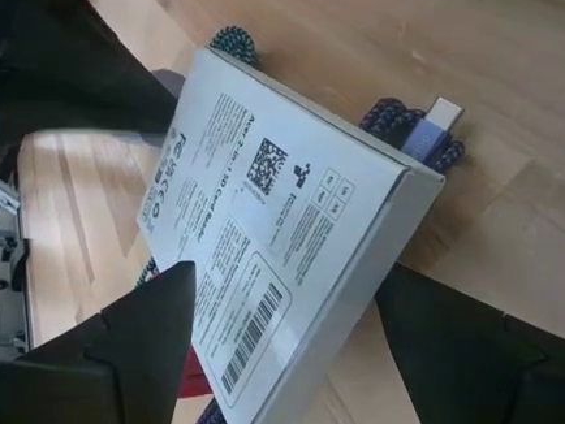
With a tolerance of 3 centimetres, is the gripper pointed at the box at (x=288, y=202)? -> Yes.
